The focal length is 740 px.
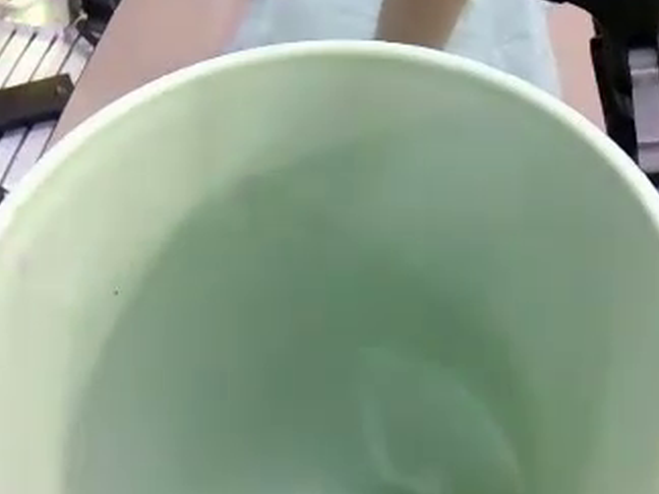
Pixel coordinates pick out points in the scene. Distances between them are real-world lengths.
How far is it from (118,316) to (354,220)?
4.4 centimetres

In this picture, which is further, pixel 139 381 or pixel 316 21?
pixel 316 21

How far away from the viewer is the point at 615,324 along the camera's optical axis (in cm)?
9.9

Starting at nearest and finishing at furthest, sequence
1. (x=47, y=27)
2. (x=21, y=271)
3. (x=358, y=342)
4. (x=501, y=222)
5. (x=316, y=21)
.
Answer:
(x=21, y=271)
(x=501, y=222)
(x=358, y=342)
(x=316, y=21)
(x=47, y=27)

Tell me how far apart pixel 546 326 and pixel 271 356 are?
54mm

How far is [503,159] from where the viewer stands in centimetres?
11.0

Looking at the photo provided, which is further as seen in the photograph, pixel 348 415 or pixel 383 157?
pixel 348 415

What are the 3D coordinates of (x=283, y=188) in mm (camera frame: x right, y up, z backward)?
(-8, 10, -125)

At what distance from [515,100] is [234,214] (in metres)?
0.051

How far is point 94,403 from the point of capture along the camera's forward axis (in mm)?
116

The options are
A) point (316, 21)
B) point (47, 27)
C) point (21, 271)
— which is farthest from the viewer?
point (47, 27)

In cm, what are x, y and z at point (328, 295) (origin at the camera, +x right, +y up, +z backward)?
(0.0, -0.9, -13.9)

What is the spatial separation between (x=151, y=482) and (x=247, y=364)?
30mm

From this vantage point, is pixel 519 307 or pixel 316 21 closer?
pixel 519 307

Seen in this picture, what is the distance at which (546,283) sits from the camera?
0.115 metres

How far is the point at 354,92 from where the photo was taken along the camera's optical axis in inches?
4.46

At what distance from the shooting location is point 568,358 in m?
0.115

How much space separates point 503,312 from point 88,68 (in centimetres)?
61.3

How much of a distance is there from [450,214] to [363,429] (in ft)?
0.191

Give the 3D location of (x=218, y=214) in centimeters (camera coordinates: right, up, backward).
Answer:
(-1.9, 0.6, -12.3)

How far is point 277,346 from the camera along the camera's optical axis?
0.470 ft

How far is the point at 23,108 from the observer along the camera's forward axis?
79.4 cm

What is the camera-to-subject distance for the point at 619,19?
0.184 meters
